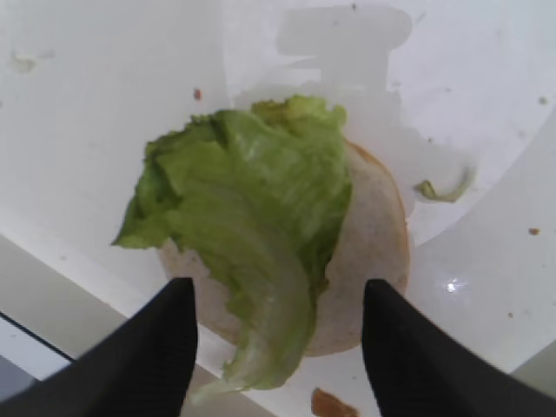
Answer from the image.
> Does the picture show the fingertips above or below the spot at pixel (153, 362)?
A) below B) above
B
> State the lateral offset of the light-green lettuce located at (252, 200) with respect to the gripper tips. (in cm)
Left 0.7 cm
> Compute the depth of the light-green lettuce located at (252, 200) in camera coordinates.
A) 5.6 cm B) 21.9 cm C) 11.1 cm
C
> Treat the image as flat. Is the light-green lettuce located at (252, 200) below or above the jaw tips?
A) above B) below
A
